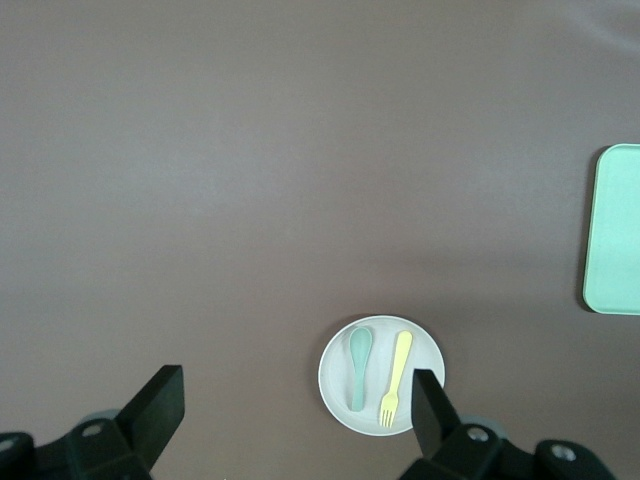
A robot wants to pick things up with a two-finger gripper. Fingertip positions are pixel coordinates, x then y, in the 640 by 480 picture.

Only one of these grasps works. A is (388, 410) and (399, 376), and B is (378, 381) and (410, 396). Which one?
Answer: B

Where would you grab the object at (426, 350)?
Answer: [[386, 365], [415, 356]]

